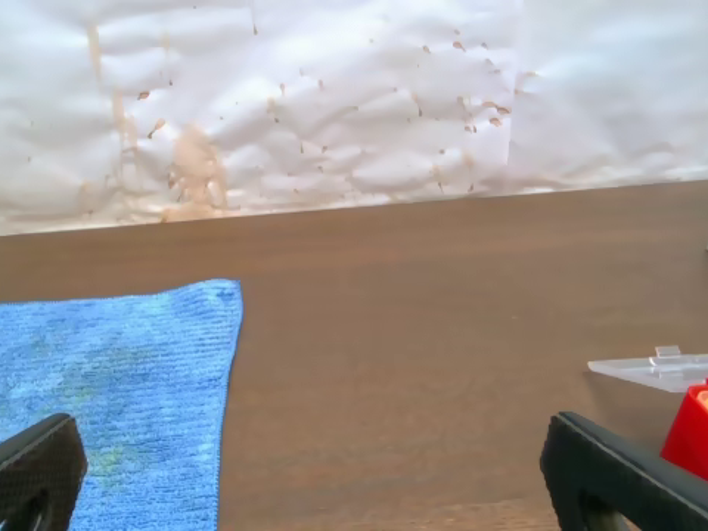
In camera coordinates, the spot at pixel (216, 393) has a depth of 0.330 m.
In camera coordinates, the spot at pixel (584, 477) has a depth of 0.082 m.
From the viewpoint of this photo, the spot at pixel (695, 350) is 0.376 m away.
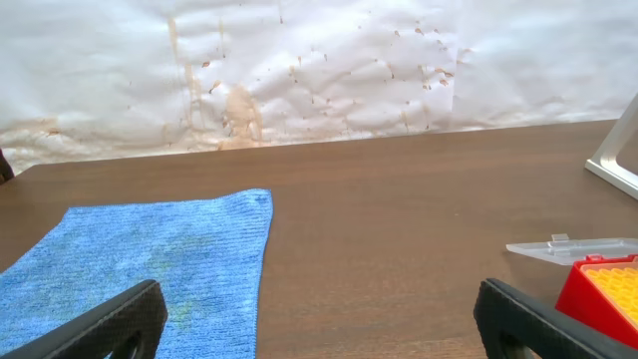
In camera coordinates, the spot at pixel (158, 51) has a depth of 0.547 m.
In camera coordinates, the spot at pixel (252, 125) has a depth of 0.607 m.
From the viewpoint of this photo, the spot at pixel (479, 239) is 0.354 m away.
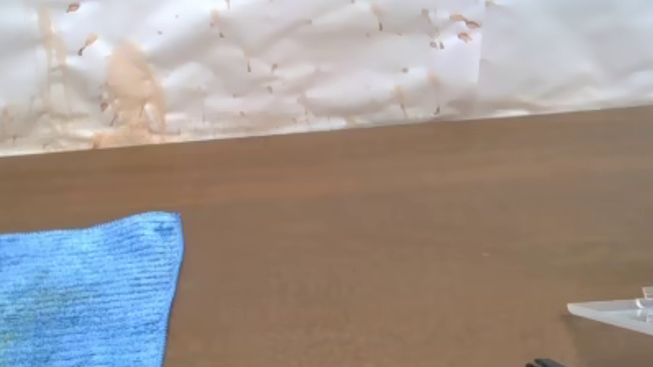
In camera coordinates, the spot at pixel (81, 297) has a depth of 0.355 m.
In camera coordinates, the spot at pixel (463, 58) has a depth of 0.619 m.
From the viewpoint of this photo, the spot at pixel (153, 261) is 0.394 m away.
